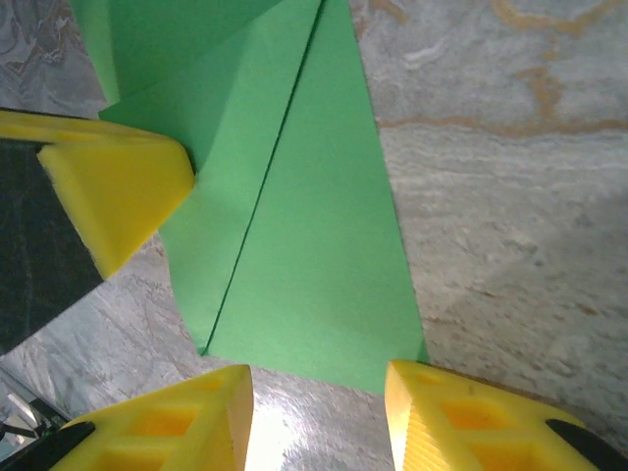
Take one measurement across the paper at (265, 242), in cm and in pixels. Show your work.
True span ≈ 9.7 cm
Edges: (220, 43), (296, 374)
Span in pixels = sqrt((296 - 220)^2 + (374 - 43)^2) = 340 px
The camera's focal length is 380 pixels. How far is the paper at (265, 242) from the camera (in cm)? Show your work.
Distance from the camera = focal length * true span / span in pixels = 380 * 9.7 / 340 = 10.8 cm
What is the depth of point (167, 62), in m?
0.11
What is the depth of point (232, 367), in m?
0.09
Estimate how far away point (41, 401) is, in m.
0.43
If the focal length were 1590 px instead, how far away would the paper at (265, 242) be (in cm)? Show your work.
Distance from the camera = focal length * true span / span in pixels = 1590 * 9.7 / 340 = 45.4 cm
